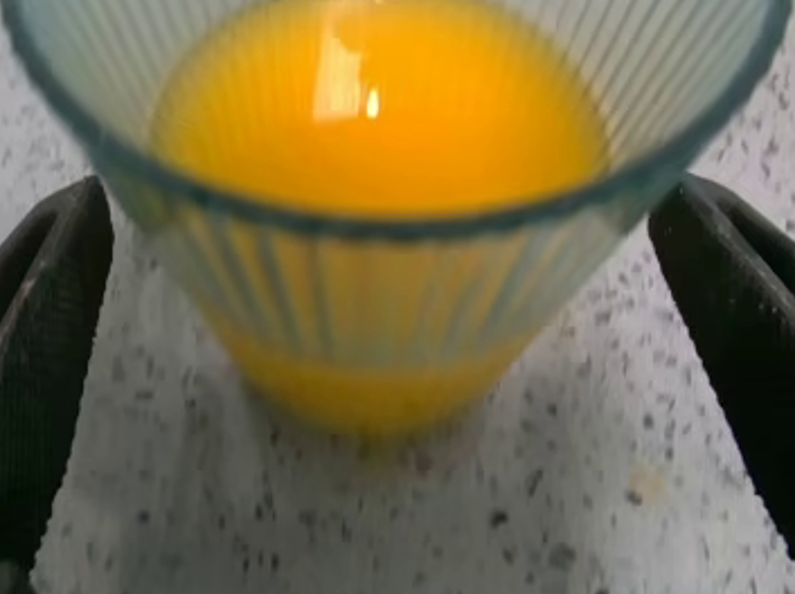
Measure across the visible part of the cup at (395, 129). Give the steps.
True size ≈ 5.7 cm
Edges: (70, 129), (719, 129)
Size in pixels = 719 − 70 = 649 px
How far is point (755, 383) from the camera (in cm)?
9.4
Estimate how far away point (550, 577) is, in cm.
14.2
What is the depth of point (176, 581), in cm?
14.4
